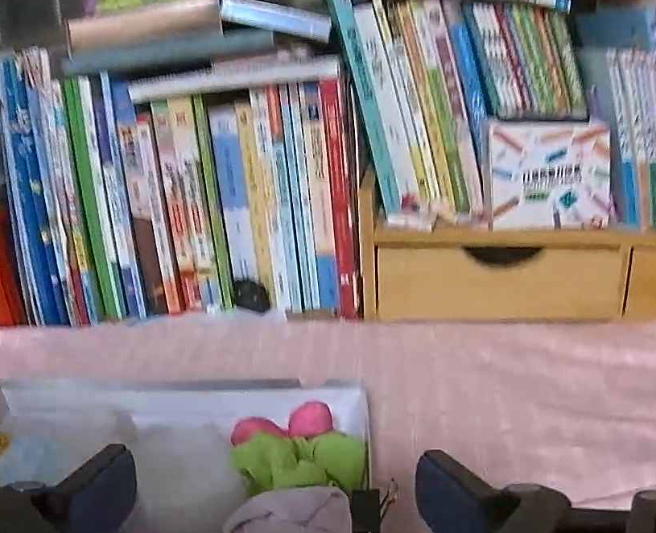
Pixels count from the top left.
How much distance lies between the spot at x=633, y=122 and the spot at x=212, y=429, point to point?
a. 445mm
b. 812mm
a. 445mm
From the spot at x=94, y=249, how far is the spot at x=301, y=313?
a. 231mm
b. 53mm
c. 25mm
d. 110mm
a. 231mm
what is distance of the spot at x=546, y=344 to the camera
a. 500mm
b. 254mm
a. 500mm
Which is farther away in this picture, the spot at x=212, y=429 or the spot at x=301, y=313?
a. the spot at x=212, y=429
b. the spot at x=301, y=313
b. the spot at x=301, y=313
So how far away from us is the spot at x=633, y=122 in this picture?
a. 166mm
b. 286mm
c. 845mm
d. 491mm
d. 491mm
What's the 3D distance the spot at x=575, y=308 to the spot at x=546, y=344?
a. 59mm
b. 32mm
a. 59mm
Can you tell how far the spot at x=242, y=128 is from the camera?
a. 372mm
b. 564mm
b. 564mm
